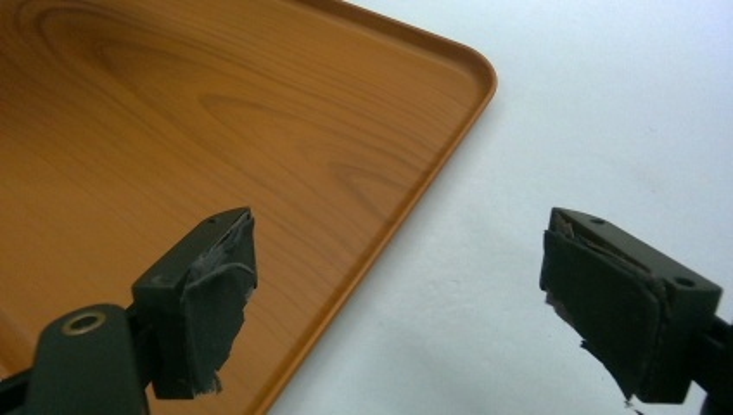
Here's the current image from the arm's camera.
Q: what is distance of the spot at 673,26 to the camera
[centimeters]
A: roughly 27.1 cm
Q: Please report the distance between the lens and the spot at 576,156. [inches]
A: roughly 8.2 in
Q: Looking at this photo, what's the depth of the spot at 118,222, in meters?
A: roughly 0.185 m
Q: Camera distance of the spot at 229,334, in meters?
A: roughly 0.082 m
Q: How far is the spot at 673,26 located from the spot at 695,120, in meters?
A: roughly 0.097 m
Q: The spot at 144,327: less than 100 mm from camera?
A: yes
